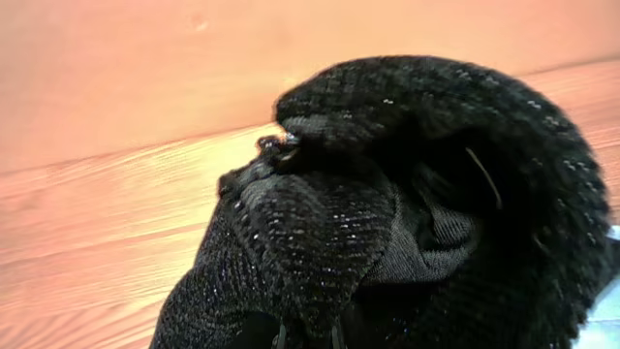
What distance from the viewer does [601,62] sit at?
22.41 inches

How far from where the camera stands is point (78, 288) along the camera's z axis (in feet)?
1.424

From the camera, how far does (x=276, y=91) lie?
19.93 inches

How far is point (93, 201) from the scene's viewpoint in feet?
1.659

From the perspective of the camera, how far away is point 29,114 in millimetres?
447

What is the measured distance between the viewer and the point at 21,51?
0.374 metres

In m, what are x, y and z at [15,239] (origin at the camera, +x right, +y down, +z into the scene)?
(-0.450, 0.103, 0.481)

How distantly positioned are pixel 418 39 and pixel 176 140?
43.1 centimetres

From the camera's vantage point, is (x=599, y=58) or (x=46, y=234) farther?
(x=599, y=58)

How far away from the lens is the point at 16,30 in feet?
1.162

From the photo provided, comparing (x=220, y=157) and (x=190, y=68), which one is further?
(x=220, y=157)

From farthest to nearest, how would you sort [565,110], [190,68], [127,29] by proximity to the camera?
[565,110] → [190,68] → [127,29]

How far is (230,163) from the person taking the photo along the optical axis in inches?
20.64

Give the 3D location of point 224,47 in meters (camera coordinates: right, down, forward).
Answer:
(-0.113, -0.170, 0.426)

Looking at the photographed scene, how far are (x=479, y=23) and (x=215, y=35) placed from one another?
39.2cm

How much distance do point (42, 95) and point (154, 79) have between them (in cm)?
15.1

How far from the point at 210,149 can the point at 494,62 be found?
1.701 feet

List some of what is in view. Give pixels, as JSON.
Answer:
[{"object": "garment", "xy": [425, 145]}]
